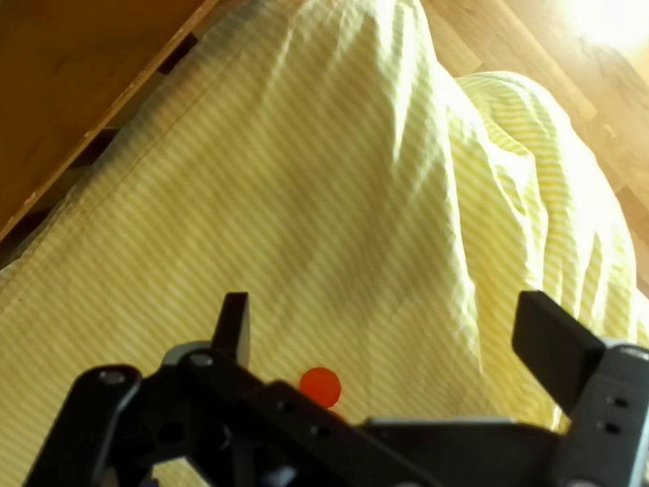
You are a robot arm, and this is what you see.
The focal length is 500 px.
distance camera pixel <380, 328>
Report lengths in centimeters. I'd estimate 36.4 centimeters.
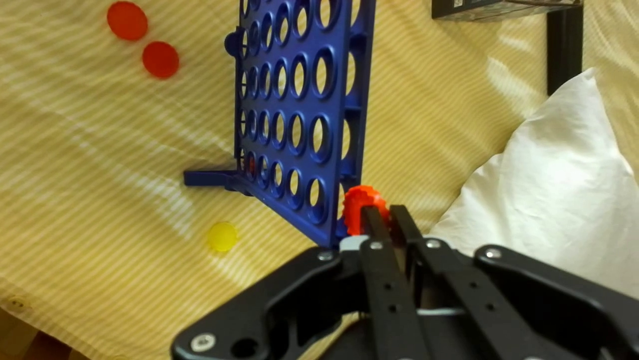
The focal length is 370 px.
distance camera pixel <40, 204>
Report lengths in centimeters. I'd estimate 32.7 centimeters.
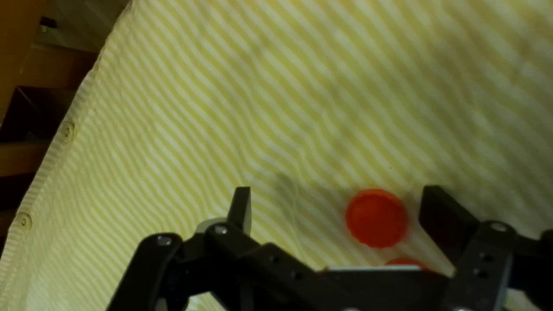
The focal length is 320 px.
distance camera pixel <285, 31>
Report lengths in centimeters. I'd estimate 16.8 centimeters.
